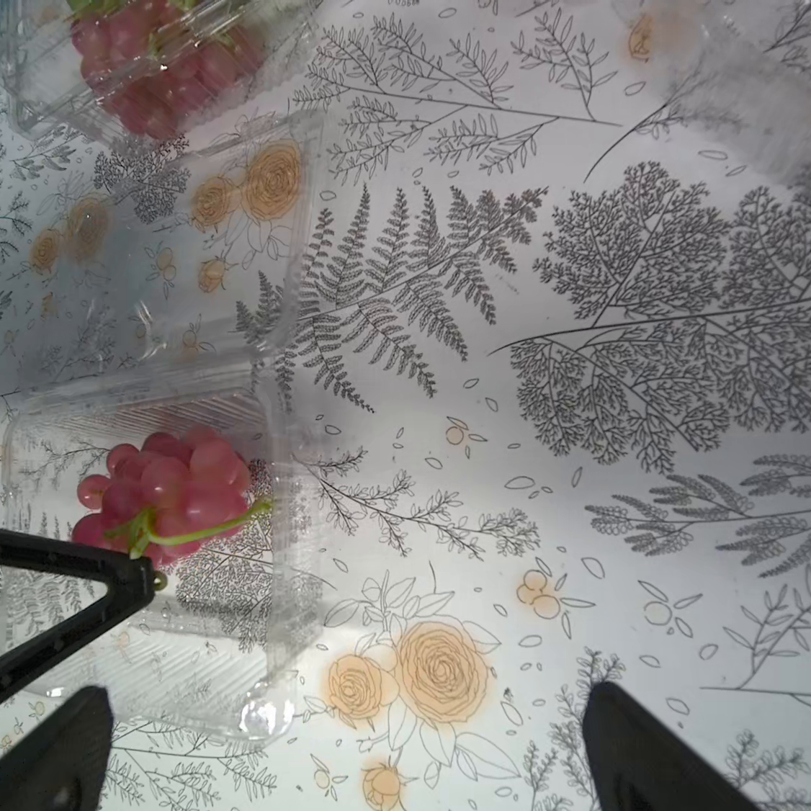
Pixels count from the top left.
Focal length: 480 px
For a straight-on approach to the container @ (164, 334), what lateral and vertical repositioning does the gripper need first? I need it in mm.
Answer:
106 mm left, 11 mm up.
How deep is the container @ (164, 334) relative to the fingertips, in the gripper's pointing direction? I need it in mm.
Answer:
215 mm.
